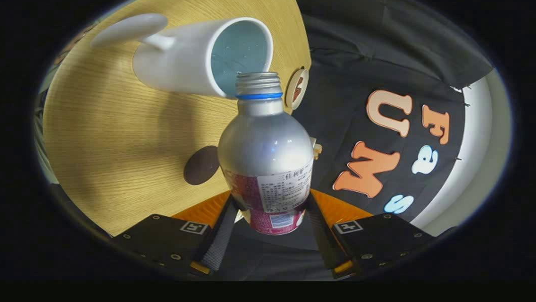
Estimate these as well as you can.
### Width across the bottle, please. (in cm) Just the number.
6.3

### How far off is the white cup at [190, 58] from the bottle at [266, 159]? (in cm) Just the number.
7.8

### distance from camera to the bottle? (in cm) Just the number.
9.2

